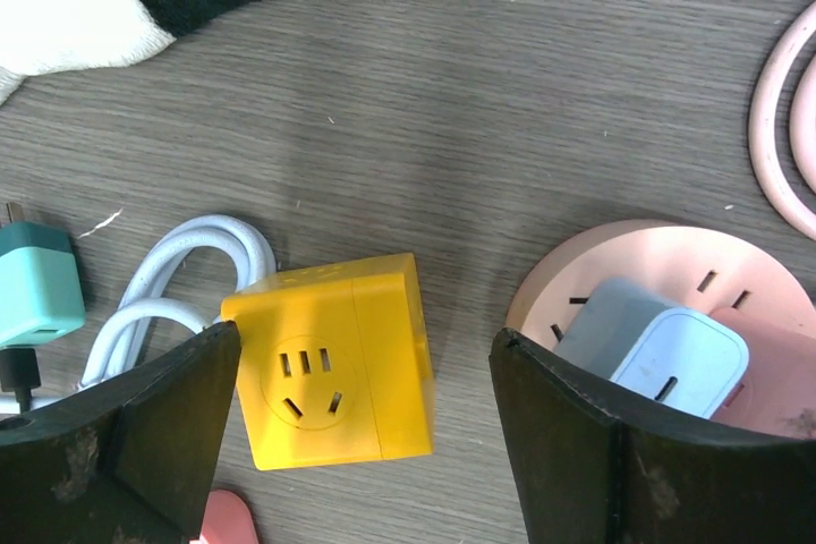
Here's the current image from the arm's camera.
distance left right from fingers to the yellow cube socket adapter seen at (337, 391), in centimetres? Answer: left 0.8 centimeters
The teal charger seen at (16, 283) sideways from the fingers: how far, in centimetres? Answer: left 13.6 centimeters
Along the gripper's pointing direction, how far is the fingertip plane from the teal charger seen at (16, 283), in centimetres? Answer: 3.8 centimeters
